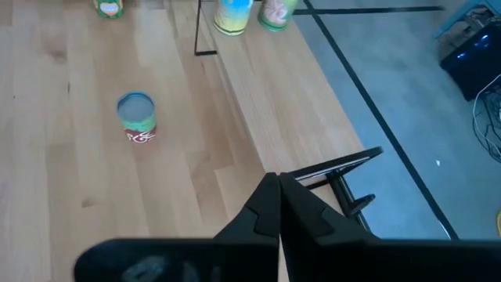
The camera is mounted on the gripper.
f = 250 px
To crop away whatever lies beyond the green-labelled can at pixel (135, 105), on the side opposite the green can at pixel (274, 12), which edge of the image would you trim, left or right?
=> left
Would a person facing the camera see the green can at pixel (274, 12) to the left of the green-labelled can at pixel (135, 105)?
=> yes
